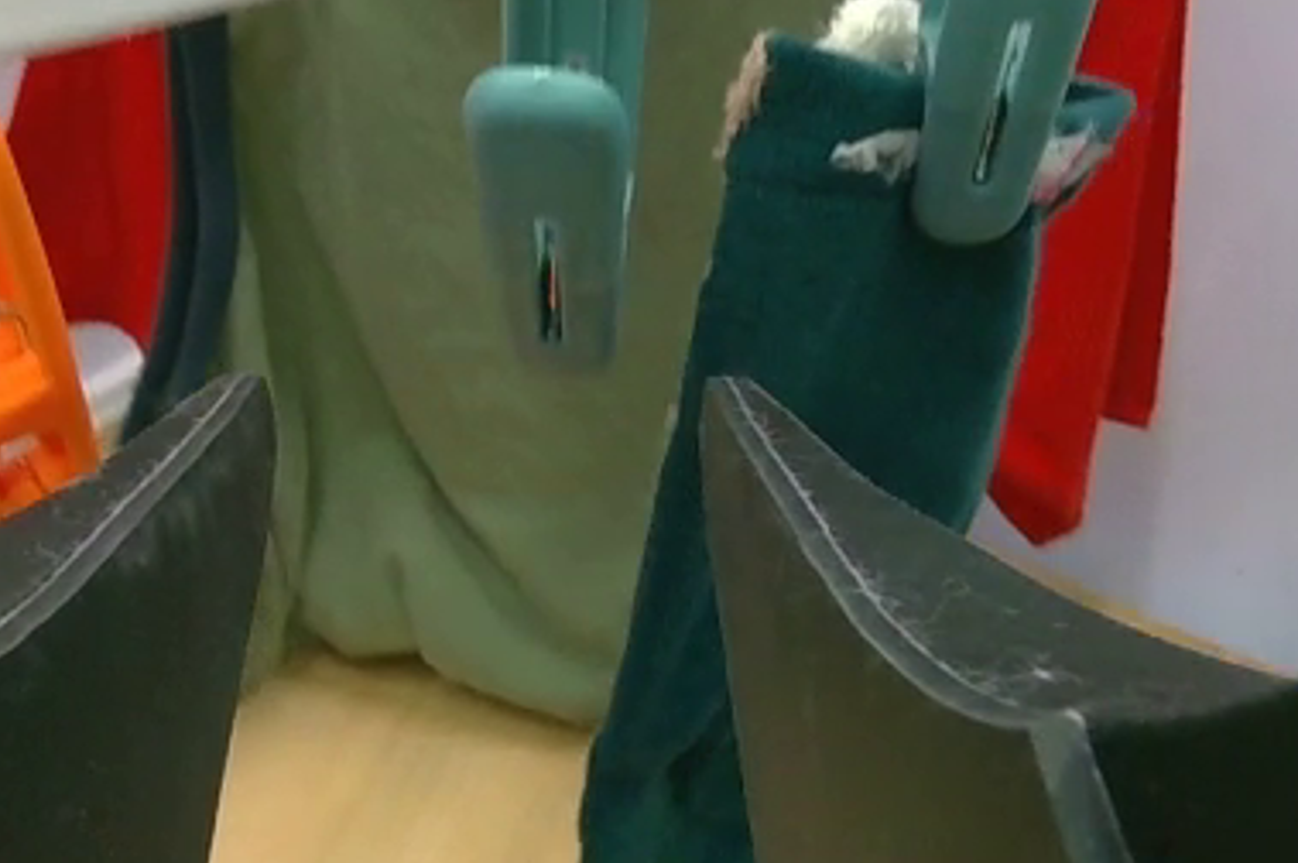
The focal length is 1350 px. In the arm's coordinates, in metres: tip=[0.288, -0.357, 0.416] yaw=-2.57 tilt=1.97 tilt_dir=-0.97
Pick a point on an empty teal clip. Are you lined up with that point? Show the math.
Empty teal clip: at (556, 142)
Where the gripper would land if lowered vertically: (485, 411)
Gap right in the picture ≈ 0.006 m
Gap up in the picture ≈ 0.015 m
Picture right, in the arm's axes = (cos(yaw), sin(yaw)) = (cos(-2.57), sin(-2.57)) = (-0.841, -0.541)
Picture up, in the arm's axes = (-sin(yaw), cos(yaw)) = (0.541, -0.841)
Move = gap right × picture right + gap up × picture up = 0.006 × (-0.841, -0.541) + 0.015 × (0.541, -0.841) = (0.003, -0.016) m
Goal = tip + move = (0.288, -0.357) + (0.003, -0.016) = (0.291, -0.373) m
Length of the move = √(0.003² + (-0.016)²) = 0.016 m
Lined up (within 0.02 m)? 0.016 < 0.02, so yes
